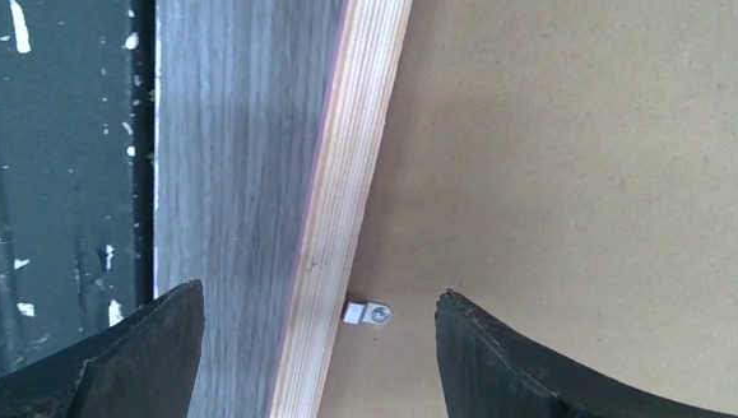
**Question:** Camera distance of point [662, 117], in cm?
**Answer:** 17.0 centimetres

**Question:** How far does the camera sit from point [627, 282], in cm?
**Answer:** 18.9 centimetres

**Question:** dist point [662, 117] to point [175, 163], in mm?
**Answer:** 145 millimetres

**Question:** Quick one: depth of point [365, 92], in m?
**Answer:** 0.145 metres

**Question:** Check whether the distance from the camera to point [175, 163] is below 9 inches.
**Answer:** yep

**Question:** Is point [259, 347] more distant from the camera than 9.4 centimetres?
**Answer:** yep

